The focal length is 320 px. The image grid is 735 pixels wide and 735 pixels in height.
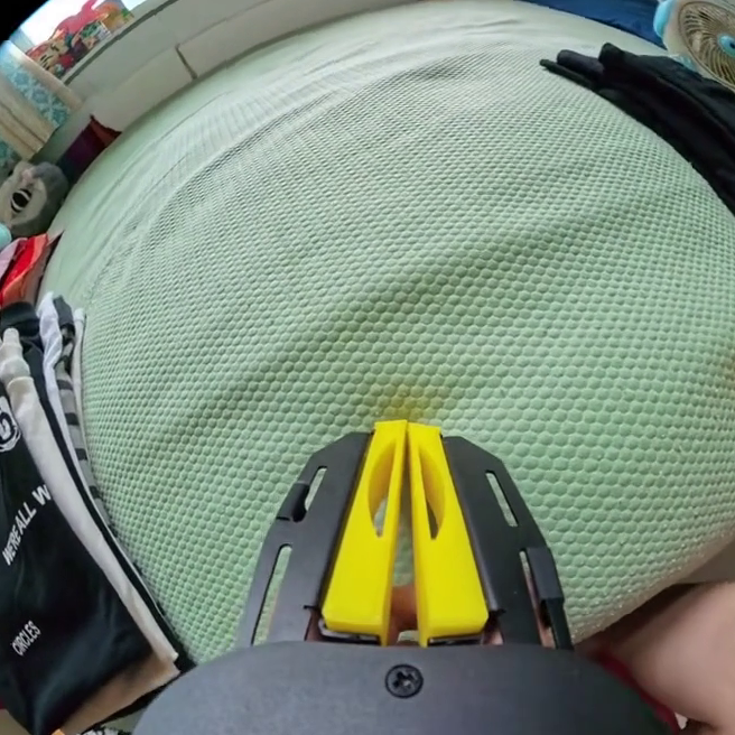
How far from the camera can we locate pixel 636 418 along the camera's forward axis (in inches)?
5.29

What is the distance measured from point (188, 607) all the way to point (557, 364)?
1.021ft

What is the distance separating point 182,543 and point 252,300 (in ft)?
0.617

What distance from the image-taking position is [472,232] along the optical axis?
20.6 cm

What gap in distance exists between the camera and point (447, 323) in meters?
0.189

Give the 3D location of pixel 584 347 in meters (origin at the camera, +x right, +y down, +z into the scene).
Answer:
(0.124, -0.017, 0.158)

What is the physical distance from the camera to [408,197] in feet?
0.763

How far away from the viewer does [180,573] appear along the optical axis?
0.187 meters

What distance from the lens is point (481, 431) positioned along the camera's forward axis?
6.24 inches

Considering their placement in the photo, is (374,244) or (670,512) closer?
(670,512)

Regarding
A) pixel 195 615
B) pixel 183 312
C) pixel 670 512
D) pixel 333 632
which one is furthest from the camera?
pixel 183 312

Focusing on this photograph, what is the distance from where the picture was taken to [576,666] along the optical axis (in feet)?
0.101

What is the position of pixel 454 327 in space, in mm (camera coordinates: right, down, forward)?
(51, -25, 187)

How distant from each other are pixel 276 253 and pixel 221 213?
10.5cm

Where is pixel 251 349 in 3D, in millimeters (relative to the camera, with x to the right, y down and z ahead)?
(-81, -15, 220)

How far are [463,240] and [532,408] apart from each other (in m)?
0.122

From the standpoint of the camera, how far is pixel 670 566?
105 millimetres

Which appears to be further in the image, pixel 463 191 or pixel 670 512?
pixel 463 191

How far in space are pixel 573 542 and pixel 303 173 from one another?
1.170 feet

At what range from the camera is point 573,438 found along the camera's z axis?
0.467 feet

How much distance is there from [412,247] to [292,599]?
21.1 centimetres

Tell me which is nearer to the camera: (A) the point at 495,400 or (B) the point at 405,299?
(A) the point at 495,400

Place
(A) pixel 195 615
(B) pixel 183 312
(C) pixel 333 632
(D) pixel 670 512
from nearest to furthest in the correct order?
(C) pixel 333 632
(D) pixel 670 512
(A) pixel 195 615
(B) pixel 183 312
